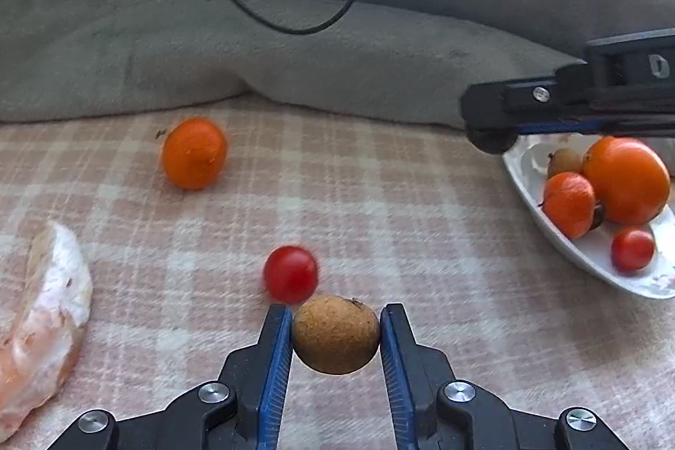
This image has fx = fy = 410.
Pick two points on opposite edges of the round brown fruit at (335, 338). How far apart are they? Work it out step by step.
True size ≈ 2.3 cm
Edge pixels: (335, 295), (335, 374)
Apparent size = 374 - 295 = 79 px
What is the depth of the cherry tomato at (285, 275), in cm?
16.7
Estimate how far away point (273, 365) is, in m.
0.092
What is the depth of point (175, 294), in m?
0.161
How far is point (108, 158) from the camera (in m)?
0.202
